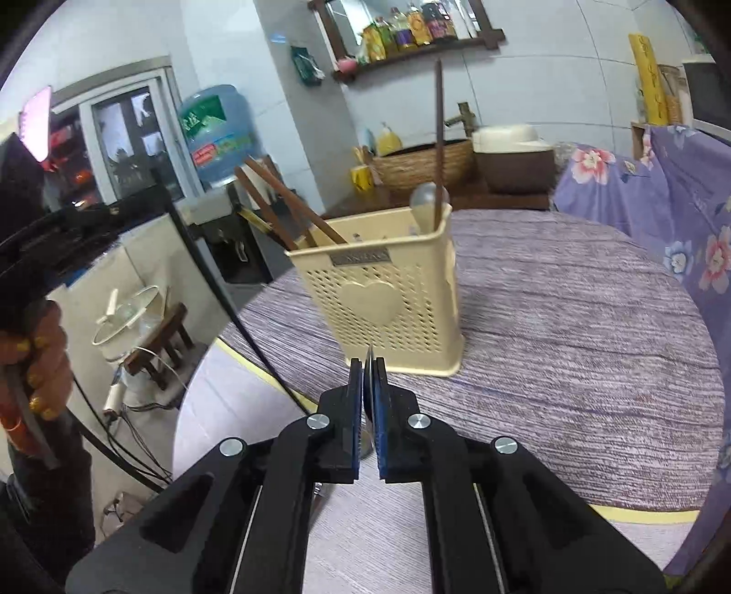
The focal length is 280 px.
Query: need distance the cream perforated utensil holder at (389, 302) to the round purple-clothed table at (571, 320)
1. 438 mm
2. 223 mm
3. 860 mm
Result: 2.
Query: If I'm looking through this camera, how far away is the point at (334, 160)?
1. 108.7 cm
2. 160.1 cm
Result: 1.
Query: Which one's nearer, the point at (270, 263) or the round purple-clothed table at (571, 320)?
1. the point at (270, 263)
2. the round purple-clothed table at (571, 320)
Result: 2.
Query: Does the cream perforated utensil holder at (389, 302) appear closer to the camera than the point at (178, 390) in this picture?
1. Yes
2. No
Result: 1.
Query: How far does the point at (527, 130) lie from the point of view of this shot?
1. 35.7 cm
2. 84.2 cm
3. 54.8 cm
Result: 3.
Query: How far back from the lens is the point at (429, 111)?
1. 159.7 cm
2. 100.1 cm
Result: 2.
